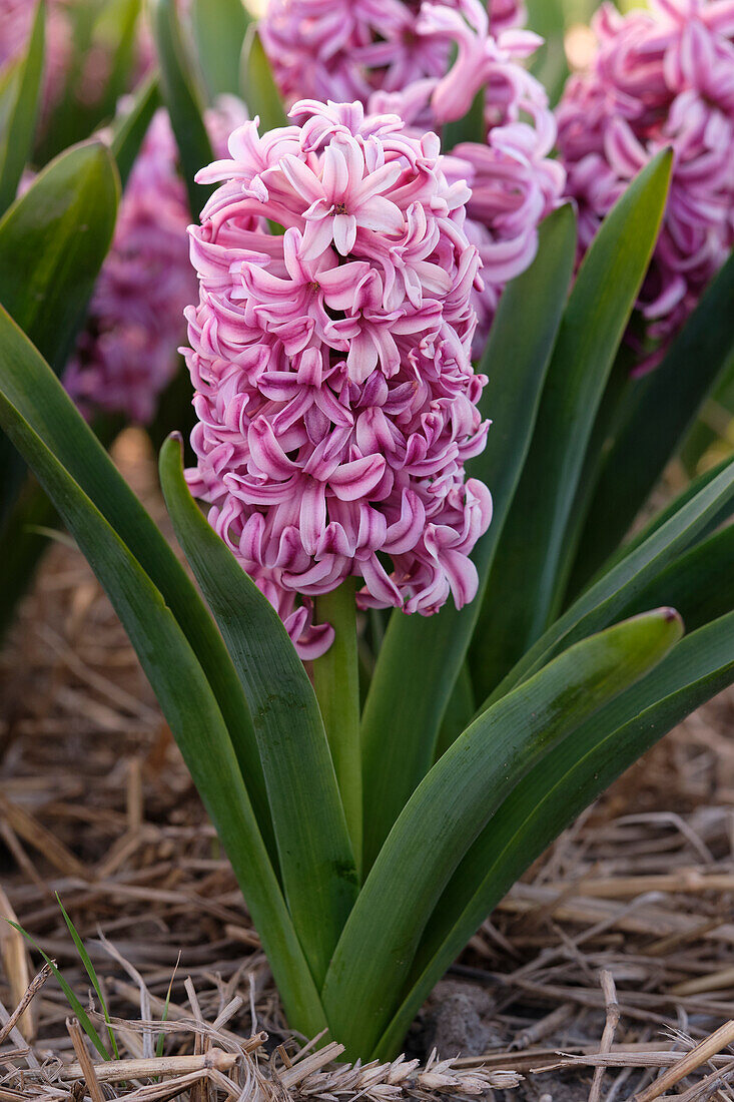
How wide should I open the fingers to get around the stem at (341, 701), in cm?
around 0.8 centimeters
